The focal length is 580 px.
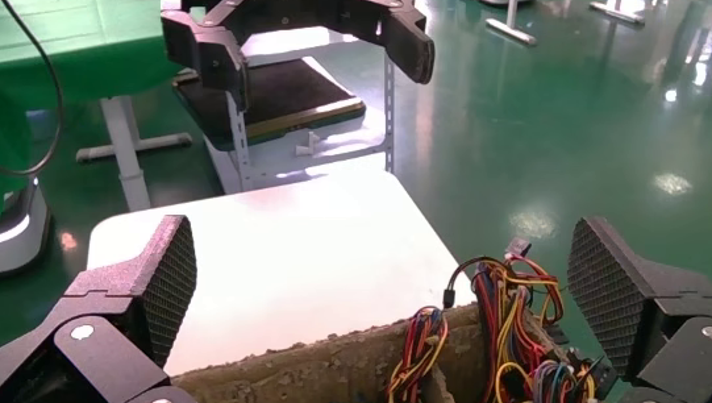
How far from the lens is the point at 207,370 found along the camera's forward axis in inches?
16.62

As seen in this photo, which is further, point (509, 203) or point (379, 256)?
point (509, 203)

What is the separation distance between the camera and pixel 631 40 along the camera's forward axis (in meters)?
3.400

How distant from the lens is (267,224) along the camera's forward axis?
104.3 centimetres

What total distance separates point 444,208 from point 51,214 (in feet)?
4.890

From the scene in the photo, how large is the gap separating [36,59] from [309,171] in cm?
75.4

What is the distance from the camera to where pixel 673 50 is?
3.243 metres

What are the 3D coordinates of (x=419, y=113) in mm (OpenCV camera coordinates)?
(293, -410, 2693)

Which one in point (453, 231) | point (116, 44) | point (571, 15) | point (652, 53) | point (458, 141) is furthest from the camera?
point (571, 15)

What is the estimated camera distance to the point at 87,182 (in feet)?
7.732

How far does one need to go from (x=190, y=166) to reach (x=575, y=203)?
59.60 inches

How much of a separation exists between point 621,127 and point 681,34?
1366mm

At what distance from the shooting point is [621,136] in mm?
2471

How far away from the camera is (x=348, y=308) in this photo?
2.868 ft

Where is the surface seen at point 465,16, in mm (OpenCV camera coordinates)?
(729, -1239, 3847)

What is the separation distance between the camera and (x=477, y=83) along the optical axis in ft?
9.687

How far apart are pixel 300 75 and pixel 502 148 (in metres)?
0.913

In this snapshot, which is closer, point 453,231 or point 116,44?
point 116,44

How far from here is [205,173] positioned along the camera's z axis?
2324 mm

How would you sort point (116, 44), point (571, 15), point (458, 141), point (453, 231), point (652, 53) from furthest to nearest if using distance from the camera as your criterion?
point (571, 15) → point (652, 53) → point (458, 141) → point (453, 231) → point (116, 44)

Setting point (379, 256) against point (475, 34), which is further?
point (475, 34)

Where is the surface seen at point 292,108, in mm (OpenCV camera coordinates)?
(-205, -299, 1846)

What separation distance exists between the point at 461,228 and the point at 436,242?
1.010 metres
